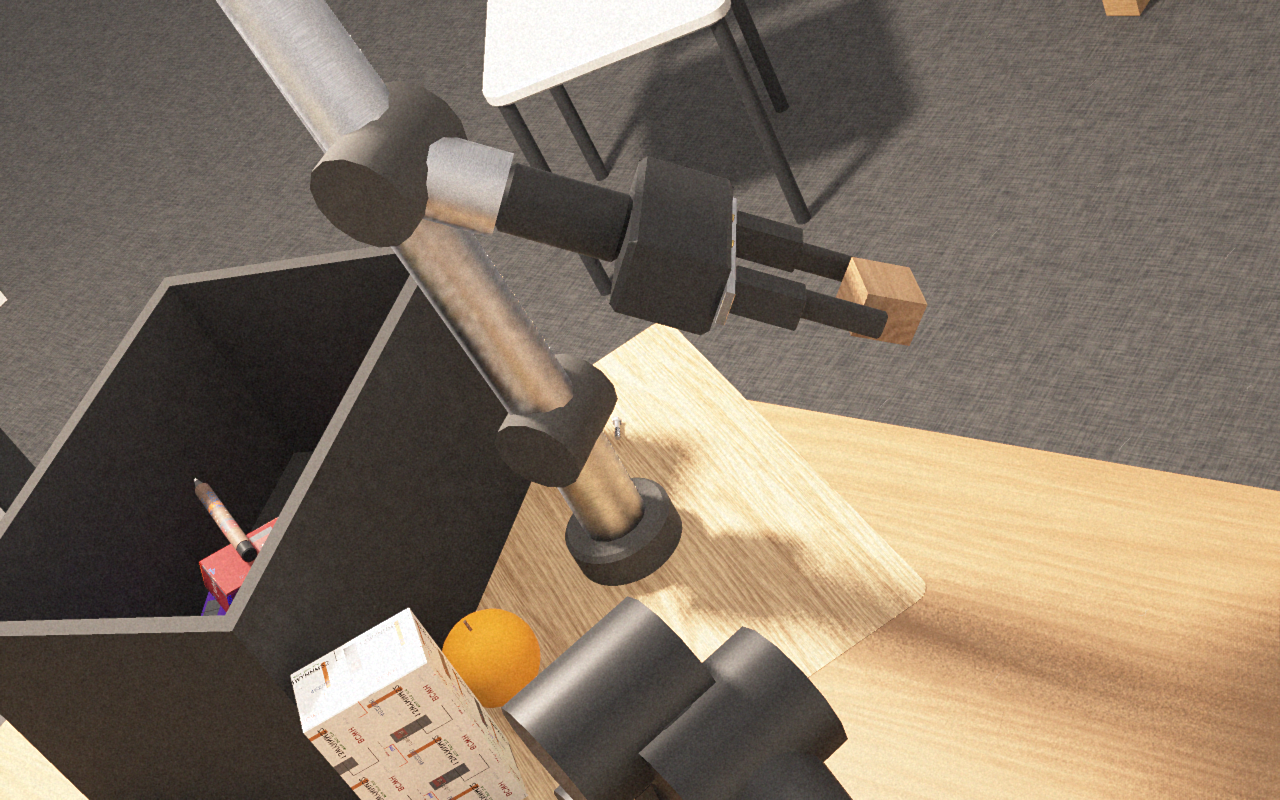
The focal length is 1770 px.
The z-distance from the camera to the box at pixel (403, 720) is 4ft.
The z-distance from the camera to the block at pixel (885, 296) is 4ft.
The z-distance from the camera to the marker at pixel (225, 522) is 5ft.
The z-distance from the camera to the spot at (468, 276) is 4ft.
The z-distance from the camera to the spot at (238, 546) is 5ft.
